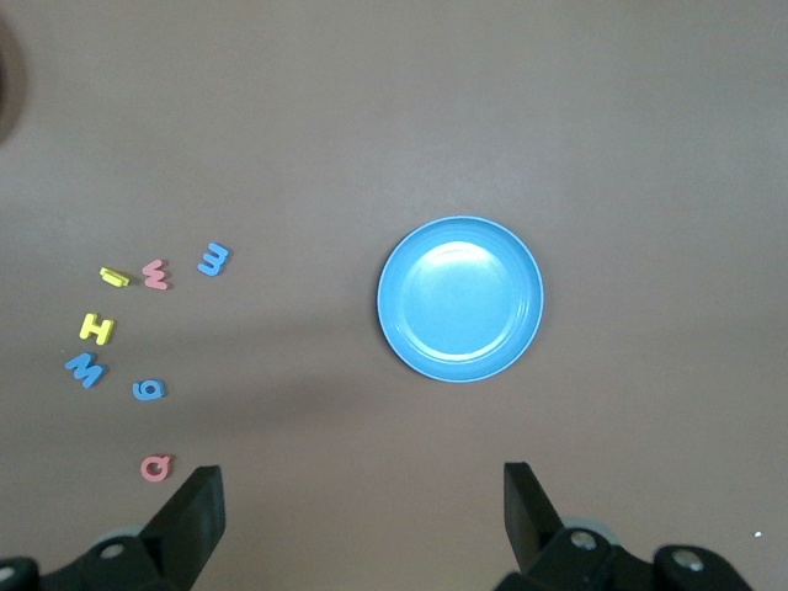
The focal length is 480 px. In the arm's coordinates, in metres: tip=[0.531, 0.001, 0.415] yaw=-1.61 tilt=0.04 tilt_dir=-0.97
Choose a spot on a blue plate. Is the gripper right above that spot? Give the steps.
Blue plate: at (461, 292)
Going straight down, the gripper lands at: (374, 314)
Error right in the picture ≈ 0.107 m
Error up in the picture ≈ 0.025 m
Picture right, in the arm's axes = (cos(yaw), sin(yaw)) = (cos(-1.61), sin(-1.61)) = (-0.039, -0.999)
Picture up, in the arm's axes = (-sin(yaw), cos(yaw)) = (0.999, -0.039)
Move = error right × picture right + error up × picture up = 0.107 × (-0.039, -0.999) + 0.025 × (0.999, -0.039) = (0.021, -0.108) m
New position = tip + move = (0.531, 0.001) + (0.021, -0.108) = (0.552, -0.107) m
Length of the move = √(0.021² + (-0.108)²) = 0.110 m
Lined up (within 0.02 m)? 0.110 ≥ 0.02, so no
